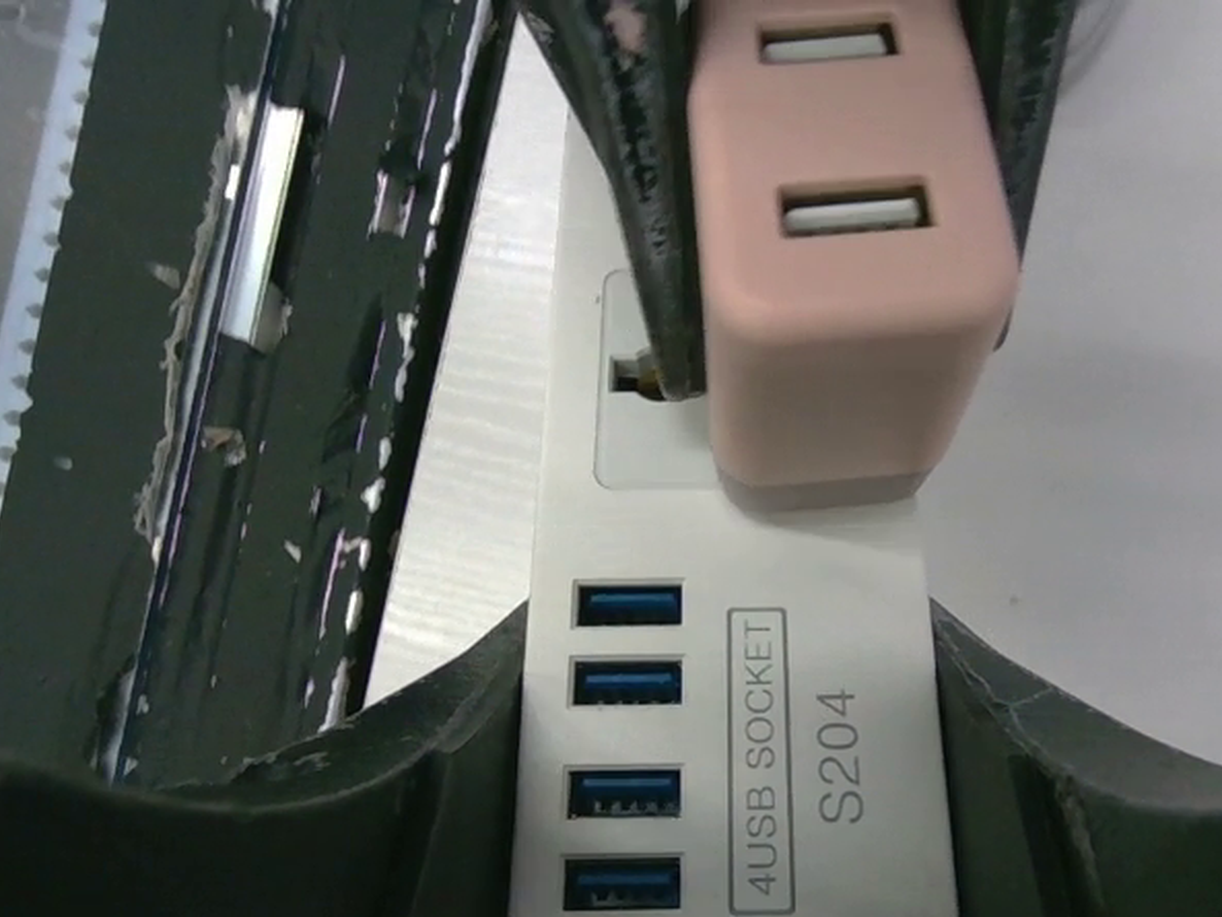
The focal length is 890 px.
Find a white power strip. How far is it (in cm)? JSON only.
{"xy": [736, 829], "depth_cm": 9.8}
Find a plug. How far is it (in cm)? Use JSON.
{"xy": [858, 252], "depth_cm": 7.0}
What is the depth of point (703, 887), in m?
0.10
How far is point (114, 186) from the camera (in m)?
0.26
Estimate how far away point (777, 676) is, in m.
0.10
